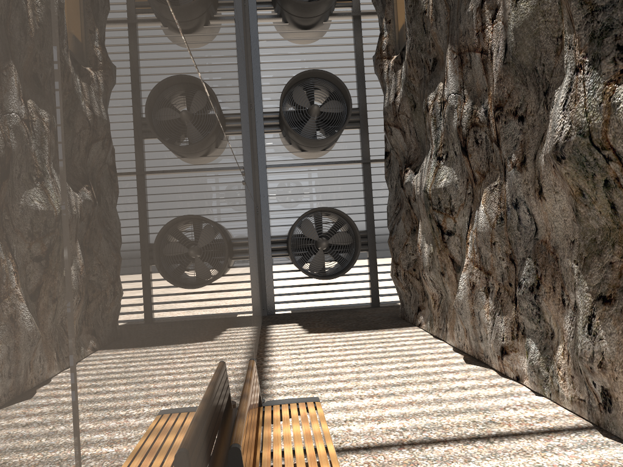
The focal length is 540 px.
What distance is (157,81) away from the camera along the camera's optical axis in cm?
167

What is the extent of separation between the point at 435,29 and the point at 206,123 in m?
5.79

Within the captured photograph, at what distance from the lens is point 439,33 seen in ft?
25.1

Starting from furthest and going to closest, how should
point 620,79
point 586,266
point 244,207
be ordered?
point 244,207 → point 586,266 → point 620,79

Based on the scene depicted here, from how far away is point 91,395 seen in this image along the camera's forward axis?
3.02ft

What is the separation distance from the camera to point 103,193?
1.06 m

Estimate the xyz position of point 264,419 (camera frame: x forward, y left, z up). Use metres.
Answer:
(3.69, 0.32, -1.28)

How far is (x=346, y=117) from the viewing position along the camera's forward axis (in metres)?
12.3

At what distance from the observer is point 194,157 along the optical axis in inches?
95.1

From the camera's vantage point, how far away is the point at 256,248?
33.8 feet

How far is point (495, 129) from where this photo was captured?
5910 mm

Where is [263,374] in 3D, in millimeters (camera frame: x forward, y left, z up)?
(6893, 610, -1807)

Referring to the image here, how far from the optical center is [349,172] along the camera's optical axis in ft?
43.9

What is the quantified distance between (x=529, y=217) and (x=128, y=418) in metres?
5.03

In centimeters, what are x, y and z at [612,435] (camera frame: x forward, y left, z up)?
(418, -233, -156)

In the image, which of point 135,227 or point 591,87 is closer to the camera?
point 135,227

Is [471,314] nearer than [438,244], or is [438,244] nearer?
[471,314]

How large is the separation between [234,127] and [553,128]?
3.02 meters

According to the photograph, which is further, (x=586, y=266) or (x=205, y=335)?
(x=586, y=266)

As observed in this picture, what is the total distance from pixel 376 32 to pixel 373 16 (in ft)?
1.31

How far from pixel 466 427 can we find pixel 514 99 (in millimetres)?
3224

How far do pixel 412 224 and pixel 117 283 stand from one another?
923 centimetres

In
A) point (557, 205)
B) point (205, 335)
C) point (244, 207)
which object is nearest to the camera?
point (205, 335)
